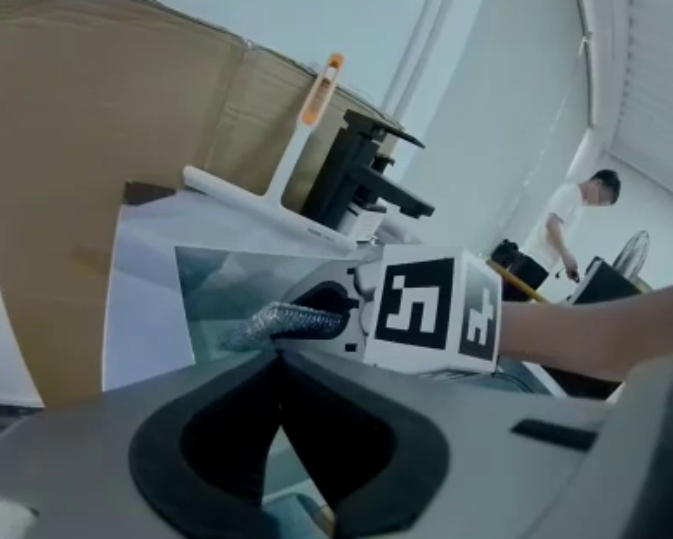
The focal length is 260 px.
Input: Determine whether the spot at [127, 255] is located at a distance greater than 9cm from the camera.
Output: yes
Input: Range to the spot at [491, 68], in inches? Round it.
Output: About 24in.
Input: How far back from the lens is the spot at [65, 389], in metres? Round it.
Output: The spot at [65, 389] sits about 0.39m away.
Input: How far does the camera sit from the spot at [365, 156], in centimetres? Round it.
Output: The camera is 31cm from the spot at [365, 156].
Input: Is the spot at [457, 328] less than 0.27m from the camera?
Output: yes
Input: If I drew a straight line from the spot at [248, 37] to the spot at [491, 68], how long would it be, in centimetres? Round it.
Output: Estimated: 74cm.
